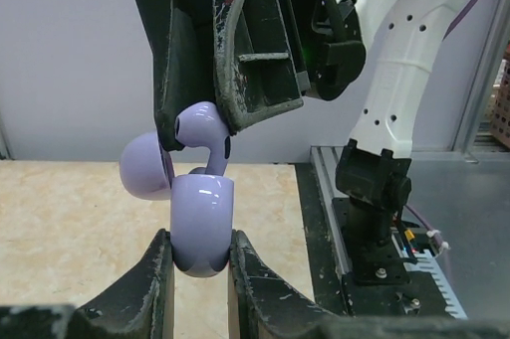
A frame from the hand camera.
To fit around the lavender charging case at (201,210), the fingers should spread 2.0 cm.
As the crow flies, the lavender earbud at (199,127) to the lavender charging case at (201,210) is 2.5 cm.
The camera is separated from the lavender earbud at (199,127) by 11.7 cm.
